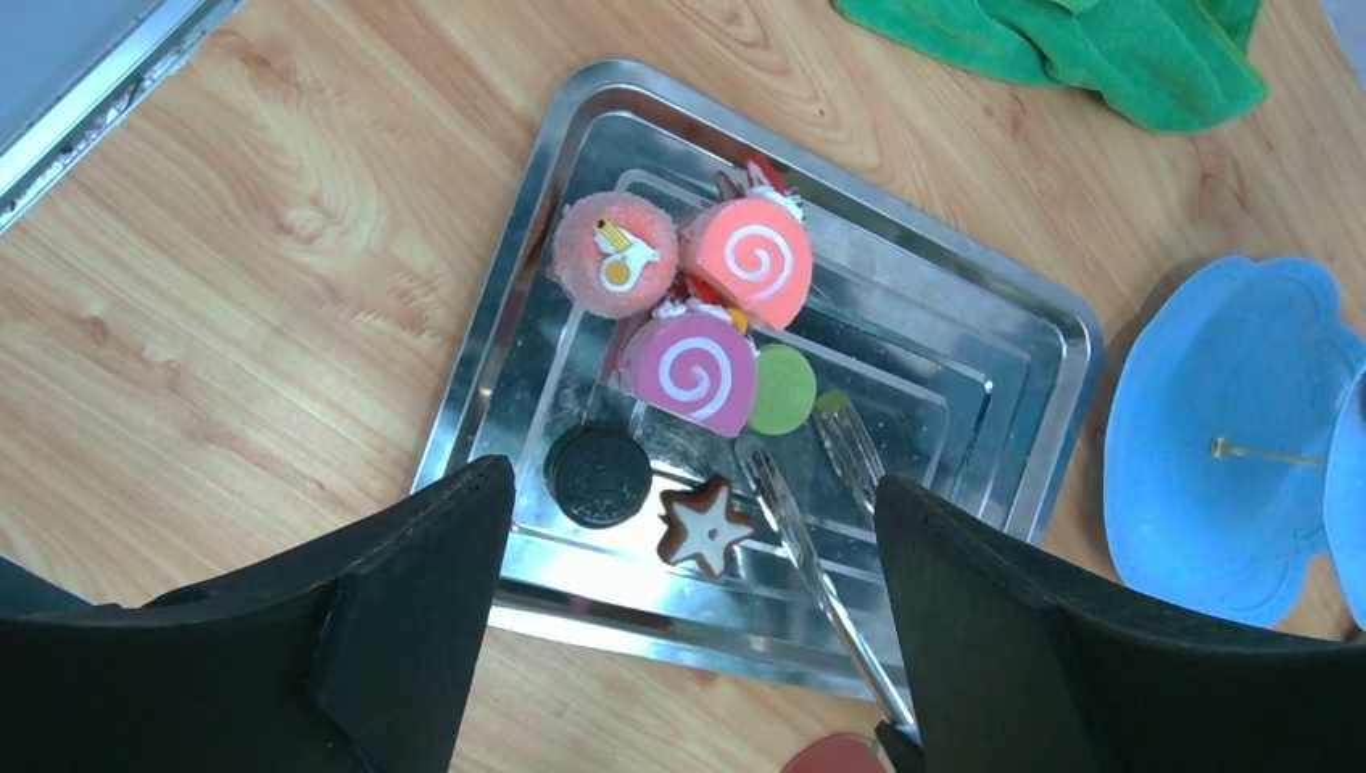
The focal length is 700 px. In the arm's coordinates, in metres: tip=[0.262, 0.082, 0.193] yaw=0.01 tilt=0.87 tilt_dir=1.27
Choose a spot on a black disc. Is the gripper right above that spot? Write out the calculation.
Black disc: at (600, 459)
Spot straight below the gripper: (560, 410)
Gap right in the picture ≈ 0.016 m
Gap up in the picture ≈ -0.021 m
Picture right, in the arm's axes = (cos(yaw), sin(yaw)) = (cos(0.01), sin(0.01)) = (1.000, 0.010)
Picture up, in the arm's axes = (-sin(yaw), cos(yaw)) = (-0.010, 1.000)
Move = gap right × picture right + gap up × picture up = 0.016 × (1.000, 0.010) + (-0.021) × (-0.010, 1.000) = (0.016, -0.021) m
Target = tip + move = (0.262, 0.082) + (0.016, -0.021) = (0.278, 0.061) m
Distance to move = √(0.016² + (-0.021)²) = 0.026 m
Lined up (within 0.02 m)? 0.026 ≥ 0.02, so no
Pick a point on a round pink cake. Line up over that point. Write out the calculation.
Round pink cake: at (619, 208)
Spot straight below the gripper: (560, 410)
Gap right in the picture ≈ 0.018 m
Gap up in the picture ≈ 0.088 m
Picture right, in the arm's axes = (cos(yaw), sin(yaw)) = (cos(0.01), sin(0.01)) = (1.000, 0.010)
Picture up, in the arm's axes = (-sin(yaw), cos(yaw)) = (-0.010, 1.000)
Move = gap right × picture right + gap up × picture up = 0.018 × (1.000, 0.010) + 0.088 × (-0.010, 1.000) = (0.017, 0.088) m
Target = tip + move = (0.262, 0.082) + (0.017, 0.088) = (0.279, 0.170) m
Distance to move = √(0.017² + 0.088²) = 0.090 m
Lined up already (within 0.02 m)? 0.090 ≥ 0.02, so no
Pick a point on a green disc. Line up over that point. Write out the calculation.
Green disc: at (785, 401)
Spot straight below the gripper: (560, 410)
Gap right in the picture ≈ 0.111 m
Gap up in the picture ≈ 0.005 m
Picture right, in the arm's axes = (cos(yaw), sin(yaw)) = (cos(0.01), sin(0.01)) = (1.000, 0.010)
Picture up, in the arm's axes = (-sin(yaw), cos(yaw)) = (-0.010, 1.000)
Move = gap right × picture right + gap up × picture up = 0.111 × (1.000, 0.010) + 0.005 × (-0.010, 1.000) = (0.111, 0.006) m
Target = tip + move = (0.262, 0.082) + (0.111, 0.006) = (0.373, 0.088) m
Distance to move = √(0.111² + 0.006²) = 0.111 m
Lined up already (within 0.02 m)? 0.111 ≥ 0.02, so no
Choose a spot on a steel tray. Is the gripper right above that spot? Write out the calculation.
Steel tray: at (956, 342)
Spot straight below the gripper: (560, 410)
Gap right in the picture ≈ 0.221 m
Gap up in the picture ≈ 0.038 m
Picture right, in the arm's axes = (cos(yaw), sin(yaw)) = (cos(0.01), sin(0.01)) = (1.000, 0.010)
Picture up, in the arm's axes = (-sin(yaw), cos(yaw)) = (-0.010, 1.000)
Move = gap right × picture right + gap up × picture up = 0.221 × (1.000, 0.010) + 0.038 × (-0.010, 1.000) = (0.221, 0.040) m
Target = tip + move = (0.262, 0.082) + (0.221, 0.040) = (0.483, 0.122) m
Distance to move = √(0.221² + 0.040²) = 0.225 m
Lined up (within 0.02 m)? 0.225 ≥ 0.02, so no
